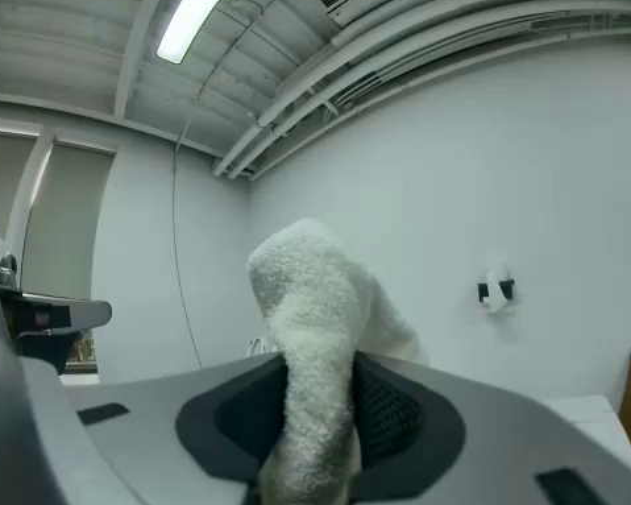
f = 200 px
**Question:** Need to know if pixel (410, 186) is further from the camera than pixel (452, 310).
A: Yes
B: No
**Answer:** A

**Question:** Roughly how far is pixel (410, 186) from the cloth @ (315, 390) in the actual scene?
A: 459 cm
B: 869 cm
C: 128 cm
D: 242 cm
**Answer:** C

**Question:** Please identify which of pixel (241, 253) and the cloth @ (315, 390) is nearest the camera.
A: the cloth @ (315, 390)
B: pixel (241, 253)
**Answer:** A

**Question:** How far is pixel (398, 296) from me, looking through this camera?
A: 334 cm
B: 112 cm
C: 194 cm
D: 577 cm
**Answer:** B

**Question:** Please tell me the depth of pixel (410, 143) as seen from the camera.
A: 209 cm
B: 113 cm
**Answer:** B

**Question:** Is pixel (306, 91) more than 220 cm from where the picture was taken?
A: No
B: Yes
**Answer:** A

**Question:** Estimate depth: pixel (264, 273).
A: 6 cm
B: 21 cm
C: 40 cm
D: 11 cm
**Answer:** D

